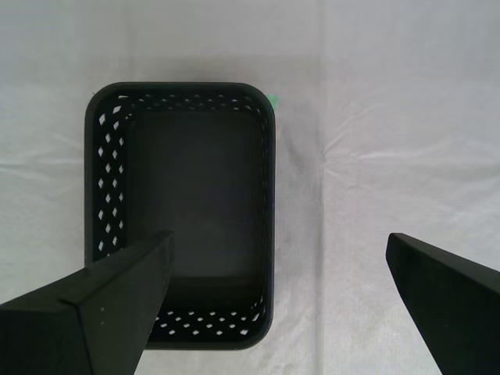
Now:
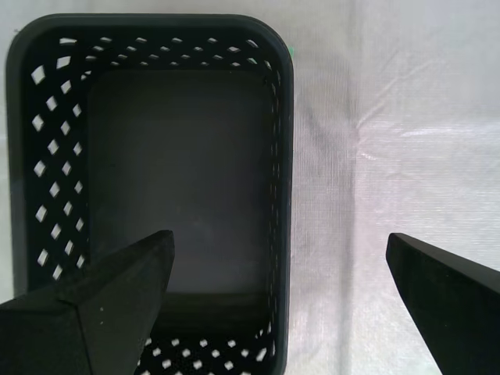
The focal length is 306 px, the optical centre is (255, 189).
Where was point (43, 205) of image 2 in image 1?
[102, 209]
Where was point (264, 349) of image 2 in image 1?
[257, 314]
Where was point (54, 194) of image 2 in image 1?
[108, 201]
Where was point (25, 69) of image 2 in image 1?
[96, 117]
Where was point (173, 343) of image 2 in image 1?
[190, 313]
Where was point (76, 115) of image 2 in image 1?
[121, 144]
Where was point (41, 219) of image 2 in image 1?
[100, 219]
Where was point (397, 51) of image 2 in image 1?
[351, 98]
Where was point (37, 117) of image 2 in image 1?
[100, 148]
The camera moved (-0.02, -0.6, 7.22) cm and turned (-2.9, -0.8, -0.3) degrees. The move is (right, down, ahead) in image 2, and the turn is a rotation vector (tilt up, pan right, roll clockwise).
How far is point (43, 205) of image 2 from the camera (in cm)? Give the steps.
Same point in image 1: (102, 209)
Lens distortion: small
With the camera's turn undone = (102, 209) rotated by (2.9, 0.8, 0.3) degrees = (108, 193)
Disparity in x = 108 - 43 = 65 px
Pixels from centre = 108 - 255 = -147 px
Depth = (focal length · move right - pixels from centre · move ahead) / disparity = (306 · (-0.02) - (-147) · 7.22) / 65 = (-6.12 - (-1061.34)) / 65 = 1055.22 / 65 = 16.2 cm
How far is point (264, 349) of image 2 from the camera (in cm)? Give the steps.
Same point in image 1: (257, 314)
Lens distortion: small
With the camera's turn undone = (257, 314) rotated by (2.9, 0.8, 0.3) degrees = (261, 296)
Disparity in y = 296 - 349 = -53 px
Pixels from centre = 296 - 189 = 107 px
Depth = (focal length · move down - pixels from centre · move ahead) / disparity = (306 · (-0.6) - 107 · 7.22) / (-53) = (-183.6 - 772.54) / (-53) = -956.14 / (-53) = 18.0 cm
